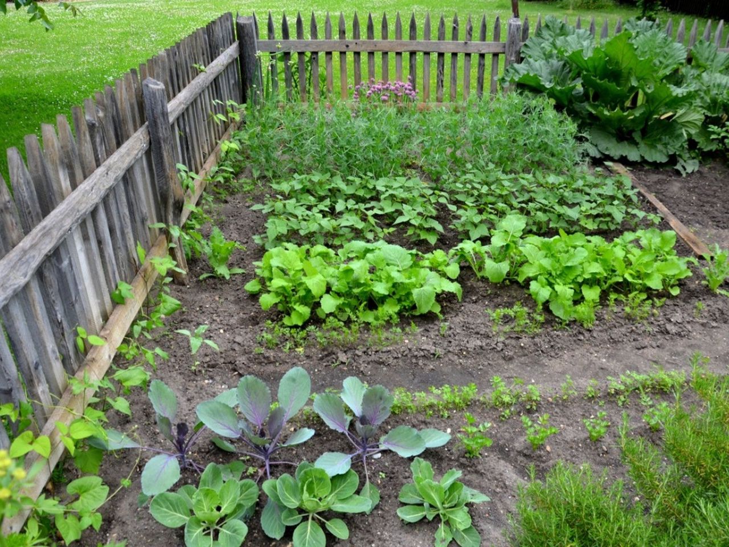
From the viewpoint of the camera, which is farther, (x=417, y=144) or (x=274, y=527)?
(x=417, y=144)

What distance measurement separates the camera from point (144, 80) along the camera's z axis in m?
4.39

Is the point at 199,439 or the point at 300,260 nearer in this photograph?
the point at 199,439

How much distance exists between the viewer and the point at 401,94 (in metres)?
7.59

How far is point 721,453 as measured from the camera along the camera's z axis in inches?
99.0

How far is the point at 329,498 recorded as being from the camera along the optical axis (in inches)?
110

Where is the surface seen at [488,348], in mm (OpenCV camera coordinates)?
(754, 459, 4129)

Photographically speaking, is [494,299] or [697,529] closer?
[697,529]

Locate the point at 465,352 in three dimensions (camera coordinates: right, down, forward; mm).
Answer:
(609, 475, 4090)

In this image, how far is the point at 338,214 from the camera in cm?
568

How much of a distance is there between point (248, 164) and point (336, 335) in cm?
296

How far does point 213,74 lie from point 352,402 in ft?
13.7

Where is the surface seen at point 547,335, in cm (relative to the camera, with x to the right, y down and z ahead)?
(114, 39, 425)

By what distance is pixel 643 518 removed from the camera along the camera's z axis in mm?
2551

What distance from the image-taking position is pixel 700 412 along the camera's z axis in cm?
351

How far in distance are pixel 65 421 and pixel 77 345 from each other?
399 mm

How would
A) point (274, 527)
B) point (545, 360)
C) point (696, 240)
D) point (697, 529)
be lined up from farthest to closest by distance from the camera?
point (696, 240)
point (545, 360)
point (274, 527)
point (697, 529)

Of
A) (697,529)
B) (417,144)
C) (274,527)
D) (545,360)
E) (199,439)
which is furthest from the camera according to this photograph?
(417,144)

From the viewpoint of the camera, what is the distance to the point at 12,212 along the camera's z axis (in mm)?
2732

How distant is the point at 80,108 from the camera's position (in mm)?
3422

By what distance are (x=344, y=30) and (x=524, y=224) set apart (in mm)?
4571

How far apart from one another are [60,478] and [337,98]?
5.98 meters

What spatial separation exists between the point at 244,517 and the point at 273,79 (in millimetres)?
6057
